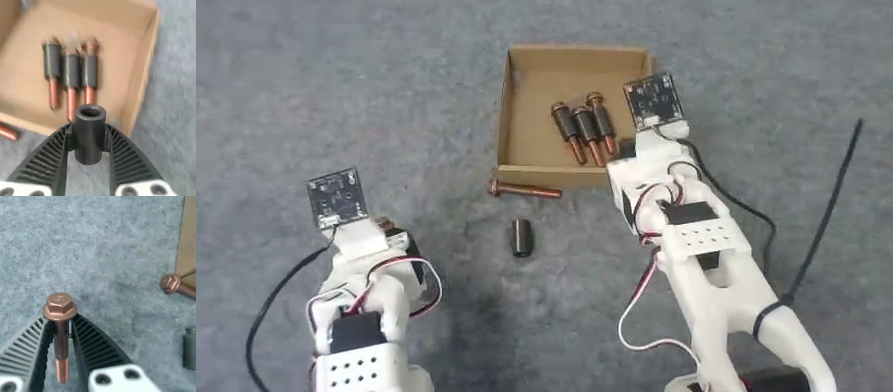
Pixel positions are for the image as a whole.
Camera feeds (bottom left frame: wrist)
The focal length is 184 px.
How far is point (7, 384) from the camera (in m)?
0.071
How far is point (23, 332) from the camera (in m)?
0.102
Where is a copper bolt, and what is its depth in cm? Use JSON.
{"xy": [61, 337], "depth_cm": 11.3}
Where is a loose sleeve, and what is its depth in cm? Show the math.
Location: (195, 347)
Endpoints: (194, 328), (194, 369)
Apparent size = 369 - 328 = 41 px
Real size ≈ 3.4 cm
Depth = focal length × real size / apparent size = 184 × 3.4 / 41 = 15.3 cm
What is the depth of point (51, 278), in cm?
17.8
